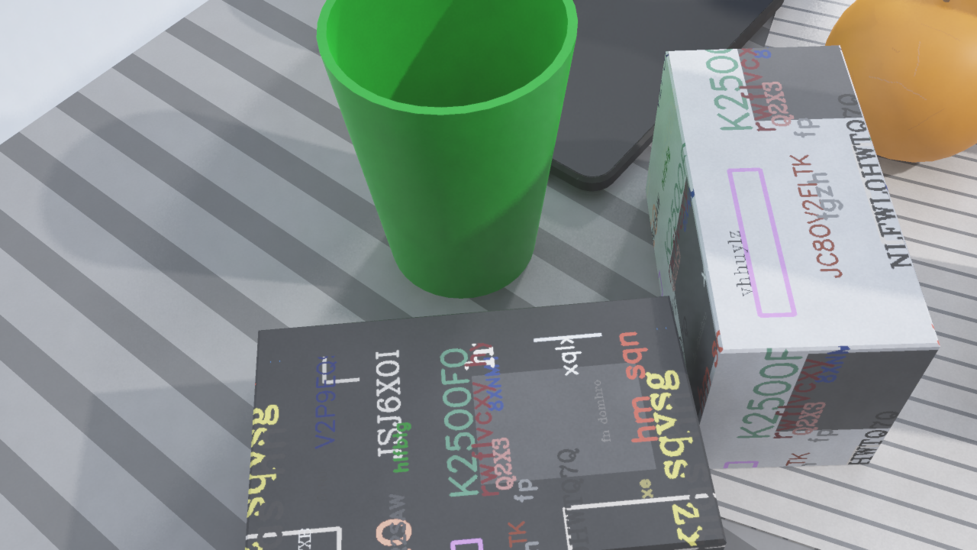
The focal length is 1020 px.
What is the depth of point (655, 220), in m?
0.391
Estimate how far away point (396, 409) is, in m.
0.289
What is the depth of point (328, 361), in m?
0.299
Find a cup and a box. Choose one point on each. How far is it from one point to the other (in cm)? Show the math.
Cup: pixel (457, 158), depth ≈ 31.1 cm
Box: pixel (782, 258), depth ≈ 30.0 cm
Offset across the image ≈ 10.0 cm
Depth offset = 31.1 − 30.0 = 1.1 cm
Distance = √(offset across the image² + depth offset²) = √(10.0² + 1.1²) = 10.1 cm
